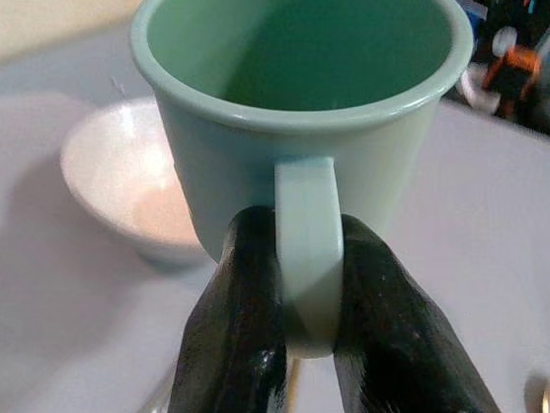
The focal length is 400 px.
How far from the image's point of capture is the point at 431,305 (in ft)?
0.21

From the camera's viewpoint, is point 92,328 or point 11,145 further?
point 11,145

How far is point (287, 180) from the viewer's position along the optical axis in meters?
0.08

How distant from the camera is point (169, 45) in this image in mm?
111

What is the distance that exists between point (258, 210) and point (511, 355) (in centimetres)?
28.1

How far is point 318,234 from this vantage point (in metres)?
0.07

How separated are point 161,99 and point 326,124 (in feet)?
0.12

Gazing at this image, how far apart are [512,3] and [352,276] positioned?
1.01 m

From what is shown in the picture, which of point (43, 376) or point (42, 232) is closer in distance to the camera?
point (43, 376)

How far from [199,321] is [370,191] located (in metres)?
0.05

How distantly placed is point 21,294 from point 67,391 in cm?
6.9

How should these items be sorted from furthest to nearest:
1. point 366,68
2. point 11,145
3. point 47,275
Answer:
point 11,145, point 47,275, point 366,68

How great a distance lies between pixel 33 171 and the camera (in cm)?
30.6

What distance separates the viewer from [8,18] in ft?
1.36

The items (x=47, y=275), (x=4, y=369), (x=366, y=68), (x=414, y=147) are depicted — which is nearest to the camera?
(x=414, y=147)

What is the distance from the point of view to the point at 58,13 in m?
0.47

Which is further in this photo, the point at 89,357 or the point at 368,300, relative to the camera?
the point at 89,357

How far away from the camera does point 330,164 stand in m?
0.08

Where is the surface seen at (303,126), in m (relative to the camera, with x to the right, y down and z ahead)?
(0.005, -0.014, 0.072)

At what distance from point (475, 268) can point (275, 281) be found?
0.33m

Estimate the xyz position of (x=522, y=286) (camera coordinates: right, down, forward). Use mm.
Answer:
(208, 67, 340)

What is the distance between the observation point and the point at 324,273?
0.07 m

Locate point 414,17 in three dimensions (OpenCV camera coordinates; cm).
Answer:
(3.9, -5.3, 11.2)
